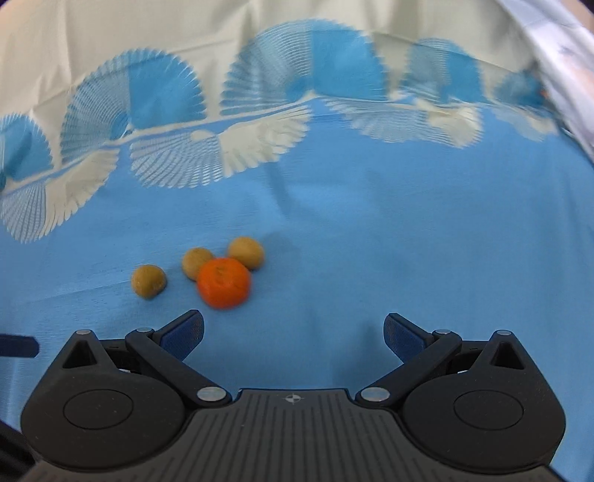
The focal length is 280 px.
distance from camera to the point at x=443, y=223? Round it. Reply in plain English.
Close to 21 cm.
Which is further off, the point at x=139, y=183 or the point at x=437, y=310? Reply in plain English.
The point at x=139, y=183 is farther.
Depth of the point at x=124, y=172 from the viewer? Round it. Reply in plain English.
Estimated at 32 cm.
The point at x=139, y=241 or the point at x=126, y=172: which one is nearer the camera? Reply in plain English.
The point at x=139, y=241 is the nearer one.
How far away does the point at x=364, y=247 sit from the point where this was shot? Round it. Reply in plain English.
That's 20 cm.
